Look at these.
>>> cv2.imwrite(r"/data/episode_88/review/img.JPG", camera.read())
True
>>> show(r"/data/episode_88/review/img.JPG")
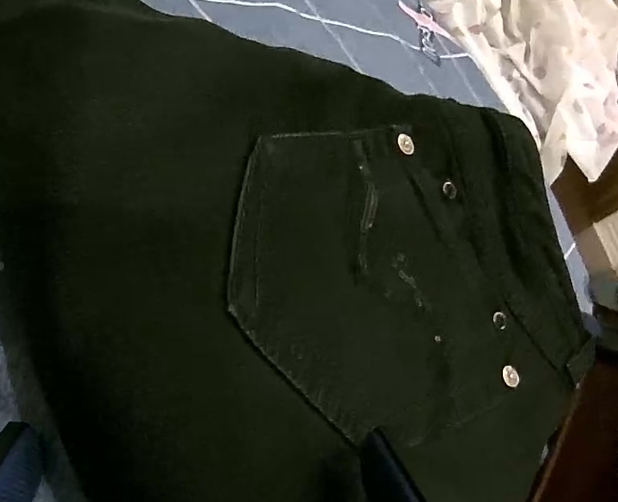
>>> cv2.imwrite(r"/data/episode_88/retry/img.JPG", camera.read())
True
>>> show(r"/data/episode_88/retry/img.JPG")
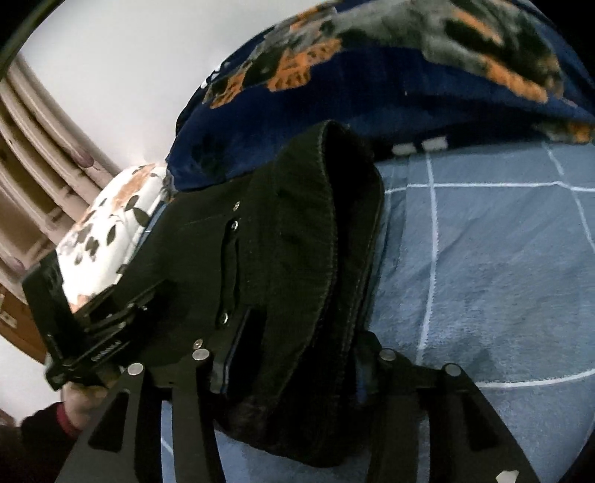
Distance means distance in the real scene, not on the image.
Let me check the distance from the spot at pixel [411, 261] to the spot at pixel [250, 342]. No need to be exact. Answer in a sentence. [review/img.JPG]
The straight-line distance between the spot at pixel [411, 261] and the spot at pixel [250, 342] is 8 centimeters.
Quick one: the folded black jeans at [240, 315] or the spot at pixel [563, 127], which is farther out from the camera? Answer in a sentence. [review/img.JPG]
When the spot at pixel [563, 127] and the folded black jeans at [240, 315] are compared by camera distance, the farther is the spot at pixel [563, 127].
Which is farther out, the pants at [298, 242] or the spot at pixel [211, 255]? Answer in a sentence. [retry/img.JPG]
As for the pants at [298, 242] and the spot at pixel [211, 255], the farther away is the spot at pixel [211, 255].
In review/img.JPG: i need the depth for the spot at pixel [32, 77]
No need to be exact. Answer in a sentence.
Looking through the camera, the spot at pixel [32, 77] is about 11 centimeters away.
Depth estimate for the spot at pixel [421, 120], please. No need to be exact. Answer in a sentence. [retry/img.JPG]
The camera is separated from the spot at pixel [421, 120] by 13 centimeters.
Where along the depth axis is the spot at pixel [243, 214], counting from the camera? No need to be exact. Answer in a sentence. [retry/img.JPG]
The distance from the camera to the spot at pixel [243, 214] is 15 centimeters.
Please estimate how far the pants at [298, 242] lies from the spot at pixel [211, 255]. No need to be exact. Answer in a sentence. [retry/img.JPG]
Between the pants at [298, 242] and the spot at pixel [211, 255], the distance is 10 centimeters.
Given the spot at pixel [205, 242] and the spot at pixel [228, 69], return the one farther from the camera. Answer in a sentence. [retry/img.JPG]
For the spot at pixel [205, 242] versus the spot at pixel [228, 69], the deeper object is the spot at pixel [228, 69].
